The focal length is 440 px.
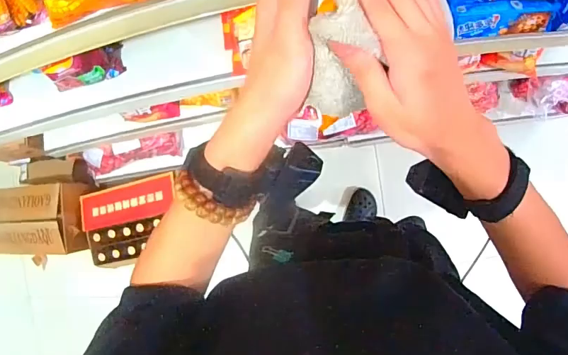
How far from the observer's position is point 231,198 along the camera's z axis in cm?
35.2

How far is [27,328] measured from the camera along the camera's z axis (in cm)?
179.1

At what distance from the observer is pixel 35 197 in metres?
1.342

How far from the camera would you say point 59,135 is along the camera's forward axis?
3.692ft

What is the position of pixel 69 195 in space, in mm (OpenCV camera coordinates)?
(-754, 61, 1406)

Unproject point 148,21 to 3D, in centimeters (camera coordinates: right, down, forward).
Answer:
(-16.0, -18.7, 48.1)

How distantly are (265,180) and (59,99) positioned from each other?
72.9 centimetres

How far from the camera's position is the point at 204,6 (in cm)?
47.6

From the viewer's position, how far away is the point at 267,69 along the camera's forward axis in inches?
11.29

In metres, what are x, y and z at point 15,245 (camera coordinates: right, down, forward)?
(-0.997, 0.253, 1.388)

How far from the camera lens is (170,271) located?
379mm

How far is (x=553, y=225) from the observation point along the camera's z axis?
0.350 m

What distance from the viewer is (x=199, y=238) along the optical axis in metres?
0.365
